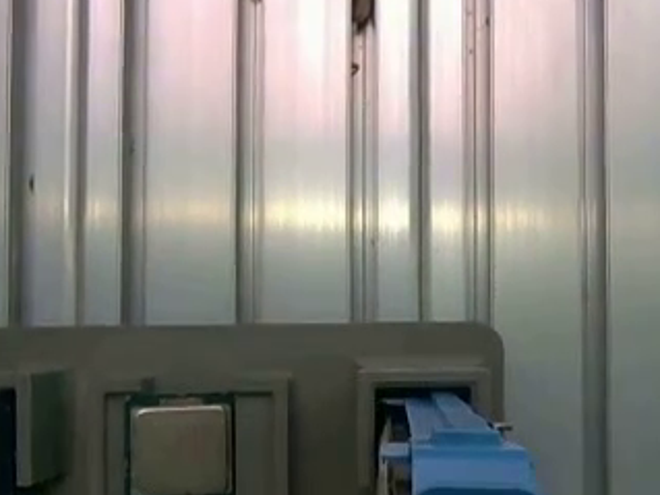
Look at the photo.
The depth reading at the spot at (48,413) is 10.7 in.
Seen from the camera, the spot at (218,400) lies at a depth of 10.7 in.
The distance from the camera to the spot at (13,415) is 10.4 in.
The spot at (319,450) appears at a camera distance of 10.7 in.
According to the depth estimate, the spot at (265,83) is 11.6 in from the camera.
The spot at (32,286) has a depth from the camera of 11.7 in.
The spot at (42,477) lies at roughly 10.5 in from the camera.
